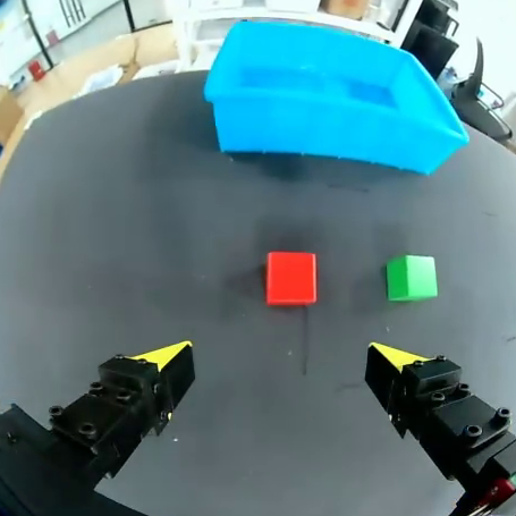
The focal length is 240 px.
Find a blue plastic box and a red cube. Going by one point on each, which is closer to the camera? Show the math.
Blue plastic box: at (327, 135), depth ≈ 17.7 cm
Red cube: at (290, 278), depth ≈ 14.4 cm
Depths: 14.4 < 17.7
Answer: red cube
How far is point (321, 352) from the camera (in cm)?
16.0
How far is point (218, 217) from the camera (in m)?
0.179
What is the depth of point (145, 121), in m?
0.201
